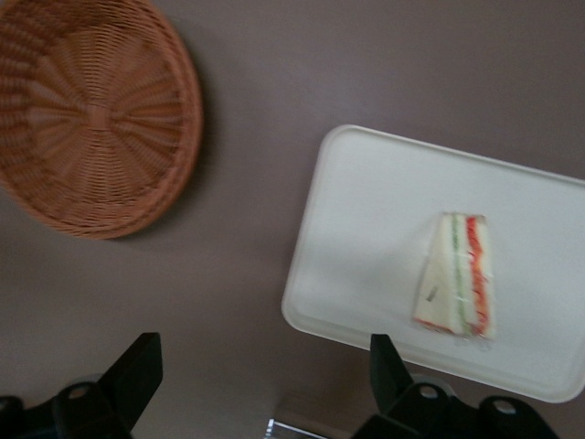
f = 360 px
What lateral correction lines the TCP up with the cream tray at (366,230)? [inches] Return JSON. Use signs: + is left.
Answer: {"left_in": -4.0}
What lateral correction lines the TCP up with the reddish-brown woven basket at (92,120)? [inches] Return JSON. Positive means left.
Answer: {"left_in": 9.6}
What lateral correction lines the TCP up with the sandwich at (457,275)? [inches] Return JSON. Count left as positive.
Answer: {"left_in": -8.2}
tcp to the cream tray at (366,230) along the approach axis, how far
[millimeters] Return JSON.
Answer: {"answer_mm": 275}
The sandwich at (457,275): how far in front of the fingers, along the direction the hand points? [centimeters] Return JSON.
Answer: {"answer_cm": 25.3}
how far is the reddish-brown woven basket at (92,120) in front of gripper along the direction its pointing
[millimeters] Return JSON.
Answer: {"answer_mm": 313}
